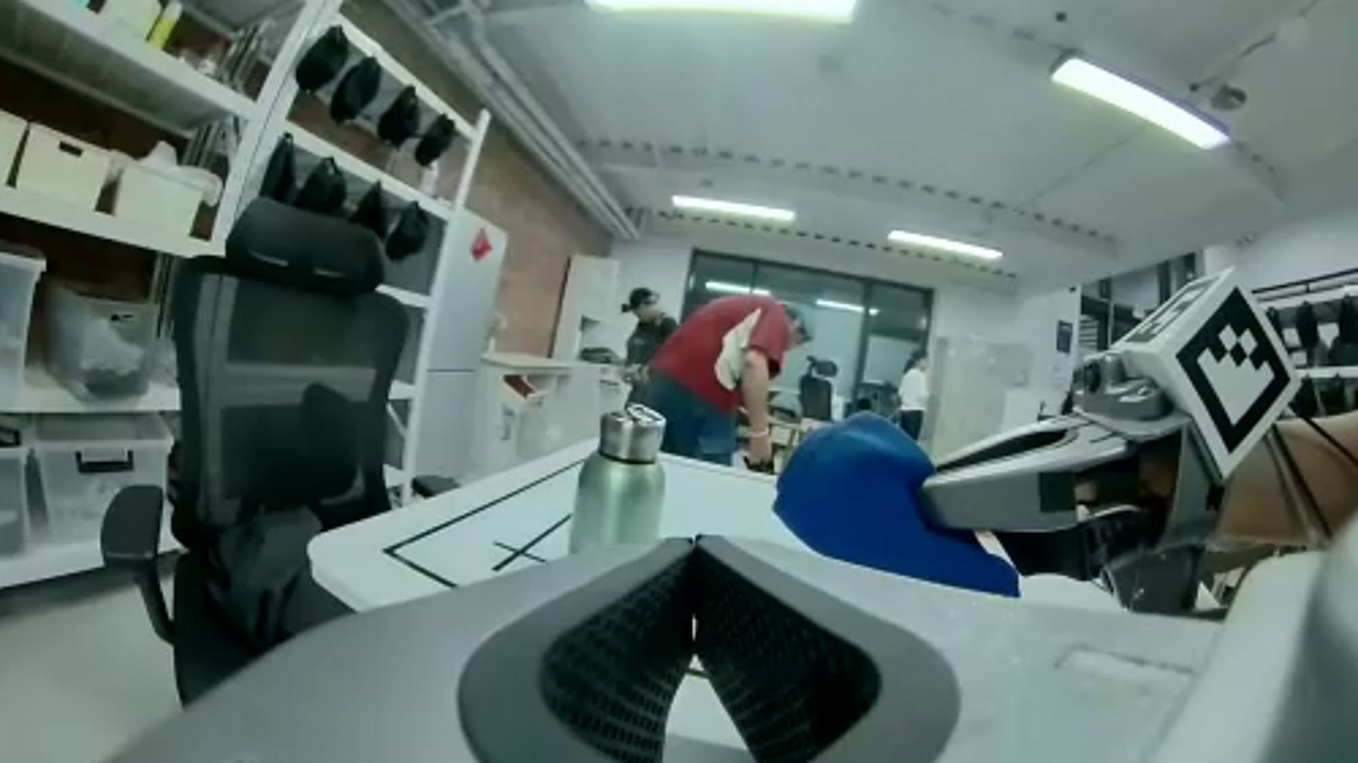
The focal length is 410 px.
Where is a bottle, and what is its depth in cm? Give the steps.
Pixel: (620, 481)
Endpoints: (579, 475), (663, 482)
Span in the image = √((663 - 579)² + (482 - 475)²) = 84 px
True span ≈ 7.0 cm
Depth = focal length · true span / span in the image = 410 · 7.0 / 84 = 34.2 cm
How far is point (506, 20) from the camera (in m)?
1.94
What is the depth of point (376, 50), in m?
1.12
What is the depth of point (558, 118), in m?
3.51
